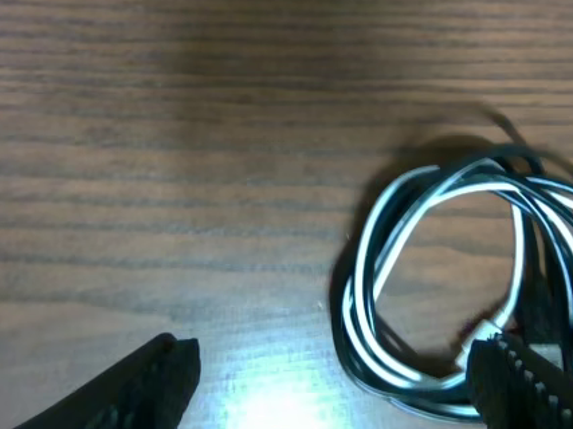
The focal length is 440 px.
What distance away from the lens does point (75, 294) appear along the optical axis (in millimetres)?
180

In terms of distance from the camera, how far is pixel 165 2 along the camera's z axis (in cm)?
17.1

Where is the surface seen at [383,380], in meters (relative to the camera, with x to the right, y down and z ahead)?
(0.040, 0.069, 0.178)

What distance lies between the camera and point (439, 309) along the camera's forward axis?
19.2cm

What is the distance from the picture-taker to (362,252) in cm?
16.8

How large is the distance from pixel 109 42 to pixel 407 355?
178mm

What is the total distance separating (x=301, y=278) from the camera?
0.610ft

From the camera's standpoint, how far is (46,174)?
0.175 meters

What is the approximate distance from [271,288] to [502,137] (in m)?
0.122

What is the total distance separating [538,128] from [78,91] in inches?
7.62

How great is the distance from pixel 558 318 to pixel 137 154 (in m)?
0.188

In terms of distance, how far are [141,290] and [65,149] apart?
0.061 metres

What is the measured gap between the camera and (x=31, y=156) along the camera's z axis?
17.4cm

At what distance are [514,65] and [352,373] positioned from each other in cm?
15.3

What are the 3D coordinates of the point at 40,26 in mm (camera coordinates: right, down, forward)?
(-89, -69, 169)

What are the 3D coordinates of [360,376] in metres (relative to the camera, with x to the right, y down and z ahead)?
(0.031, 0.068, 0.181)

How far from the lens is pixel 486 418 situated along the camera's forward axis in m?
0.089

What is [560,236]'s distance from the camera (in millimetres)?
176
